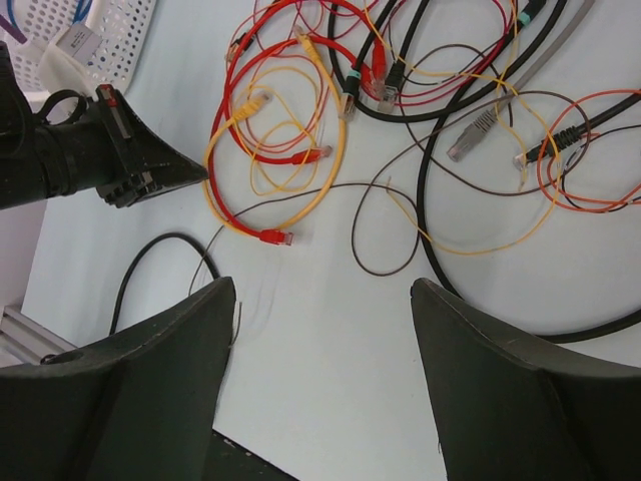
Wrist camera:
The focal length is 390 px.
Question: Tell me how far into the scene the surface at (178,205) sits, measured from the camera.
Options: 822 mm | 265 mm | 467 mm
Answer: 467 mm

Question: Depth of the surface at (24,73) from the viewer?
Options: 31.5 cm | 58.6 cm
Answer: 58.6 cm

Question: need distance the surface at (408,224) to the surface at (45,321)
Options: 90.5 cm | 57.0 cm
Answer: 57.0 cm

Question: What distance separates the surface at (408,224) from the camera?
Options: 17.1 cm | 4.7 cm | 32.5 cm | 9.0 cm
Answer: 32.5 cm

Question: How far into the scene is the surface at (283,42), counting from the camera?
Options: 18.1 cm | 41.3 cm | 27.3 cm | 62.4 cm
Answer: 41.3 cm

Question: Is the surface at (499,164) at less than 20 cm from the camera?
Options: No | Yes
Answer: No

